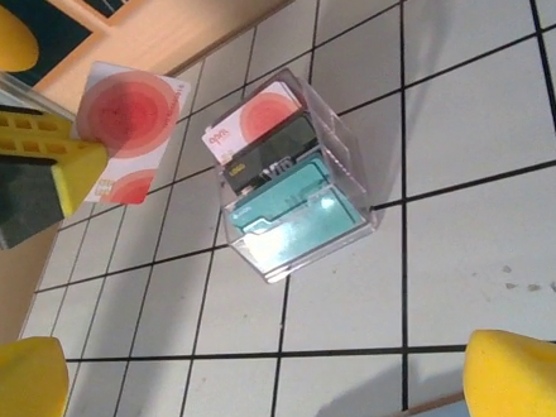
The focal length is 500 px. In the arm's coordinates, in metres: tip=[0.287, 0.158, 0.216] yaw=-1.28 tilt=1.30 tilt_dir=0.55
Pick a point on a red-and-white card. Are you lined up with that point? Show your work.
Red-and-white card: pixel (133, 113)
Spot straight below the gripper: below the picture
Offset right in the picture ≈ -0.101 m
Offset up in the picture ≈ 0.163 m
Picture right, in the arm's axes = (cos(yaw), sin(yaw)) = (cos(-1.28), sin(-1.28)) = (0.287, -0.958)
Picture up, in the arm's axes = (-sin(yaw), cos(yaw)) = (0.958, 0.287)
Move = offset right × picture right + offset up × picture up = -0.101 × (0.287, -0.958) + 0.163 × (0.958, 0.287) = (0.127, 0.144) m
New position = tip + move = (0.287, 0.158) + (0.127, 0.144) = (0.414, 0.302) m
Length of the move = √(0.127² + 0.144²) = 0.192 m
Lined up (within 0.02 m)? 0.192 ≥ 0.02, so no
